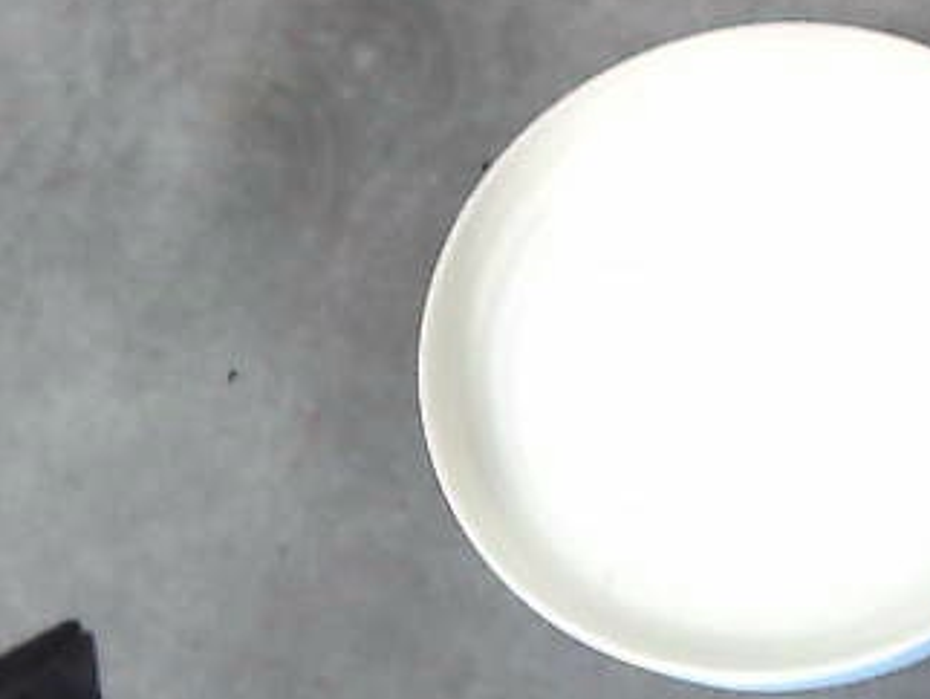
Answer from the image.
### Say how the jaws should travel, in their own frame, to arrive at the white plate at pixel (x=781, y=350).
Measured from the fingertips in the tool frame, the white plate at pixel (x=781, y=350) lies 0.062 m right, 0.072 m down and 0.265 m forward.

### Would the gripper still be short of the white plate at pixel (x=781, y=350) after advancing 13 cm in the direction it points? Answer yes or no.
yes

